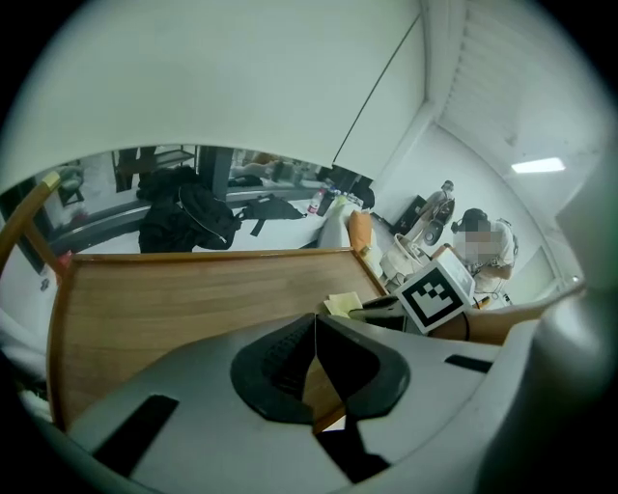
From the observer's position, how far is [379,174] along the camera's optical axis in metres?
2.264

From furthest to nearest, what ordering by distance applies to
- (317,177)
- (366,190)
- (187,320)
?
(366,190)
(317,177)
(187,320)

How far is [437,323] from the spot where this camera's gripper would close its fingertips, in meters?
0.136

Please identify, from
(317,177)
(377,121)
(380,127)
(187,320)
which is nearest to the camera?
(187,320)

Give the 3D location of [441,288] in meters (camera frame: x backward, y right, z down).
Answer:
(-0.122, 0.139, 0.048)

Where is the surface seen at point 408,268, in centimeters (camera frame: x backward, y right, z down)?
(-143.2, 107.6, 27.0)

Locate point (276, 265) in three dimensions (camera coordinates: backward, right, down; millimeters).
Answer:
(-271, -66, 41)

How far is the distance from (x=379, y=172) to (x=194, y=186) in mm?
2532

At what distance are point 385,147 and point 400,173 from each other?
1119 millimetres

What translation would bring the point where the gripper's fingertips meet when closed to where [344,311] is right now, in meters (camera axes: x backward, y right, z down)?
(-0.143, 0.052, 0.071)

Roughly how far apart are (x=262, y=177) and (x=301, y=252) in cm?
120.1

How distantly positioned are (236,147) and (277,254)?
0.501 m

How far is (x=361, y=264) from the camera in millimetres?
386

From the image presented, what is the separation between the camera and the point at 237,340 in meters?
0.065

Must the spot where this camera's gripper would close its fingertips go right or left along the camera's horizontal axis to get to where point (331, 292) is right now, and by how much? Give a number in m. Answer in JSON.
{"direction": "right", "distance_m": 0.032}

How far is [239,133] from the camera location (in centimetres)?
44.5

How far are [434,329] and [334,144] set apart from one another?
1.128m

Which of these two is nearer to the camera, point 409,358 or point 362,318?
point 409,358

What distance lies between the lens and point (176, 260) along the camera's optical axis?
178 millimetres

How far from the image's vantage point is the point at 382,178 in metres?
2.321

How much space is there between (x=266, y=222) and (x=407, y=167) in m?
3.162

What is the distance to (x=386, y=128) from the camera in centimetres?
129.6

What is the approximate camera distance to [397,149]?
2027 mm

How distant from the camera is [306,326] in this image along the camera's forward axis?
3.66 inches

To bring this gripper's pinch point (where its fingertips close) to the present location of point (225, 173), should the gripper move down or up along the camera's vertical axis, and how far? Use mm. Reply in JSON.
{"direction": "up", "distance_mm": 370}

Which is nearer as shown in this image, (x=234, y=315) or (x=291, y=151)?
(x=234, y=315)

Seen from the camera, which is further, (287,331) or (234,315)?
(234,315)
